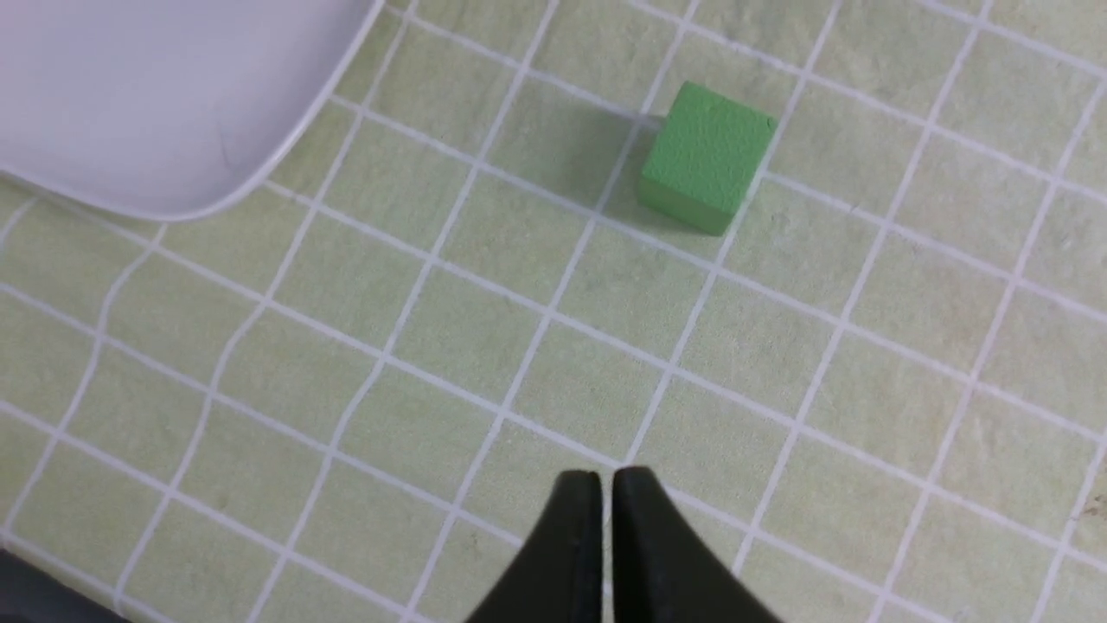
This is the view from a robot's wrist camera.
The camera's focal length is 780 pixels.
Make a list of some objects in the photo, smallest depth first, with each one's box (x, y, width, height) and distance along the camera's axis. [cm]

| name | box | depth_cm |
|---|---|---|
| green cube | [637, 82, 140, 153] | 26.2 |
| white plate | [0, 0, 384, 222] | 30.3 |

